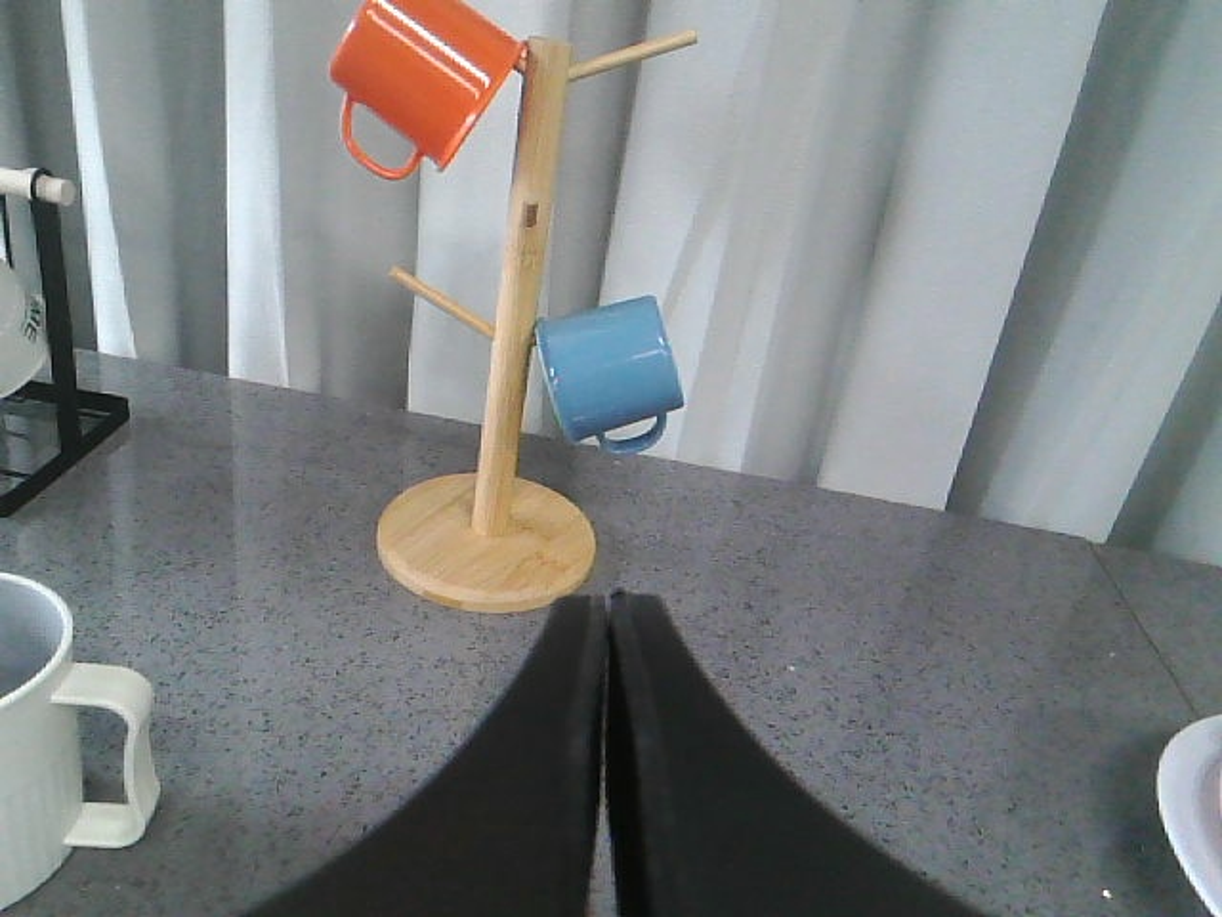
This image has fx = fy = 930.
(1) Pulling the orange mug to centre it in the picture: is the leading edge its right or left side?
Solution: right
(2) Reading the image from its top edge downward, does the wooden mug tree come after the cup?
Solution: yes
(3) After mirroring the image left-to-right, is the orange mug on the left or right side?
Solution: right
